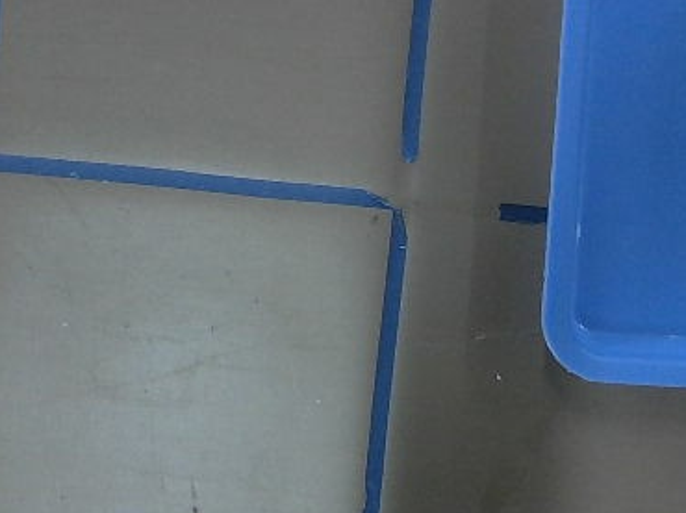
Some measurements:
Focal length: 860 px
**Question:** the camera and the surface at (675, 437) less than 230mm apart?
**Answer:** nope

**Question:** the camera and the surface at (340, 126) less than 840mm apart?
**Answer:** yep

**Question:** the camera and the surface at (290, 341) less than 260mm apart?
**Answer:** nope

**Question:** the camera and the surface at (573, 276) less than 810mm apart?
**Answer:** yep

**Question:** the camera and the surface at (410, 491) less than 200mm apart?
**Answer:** nope

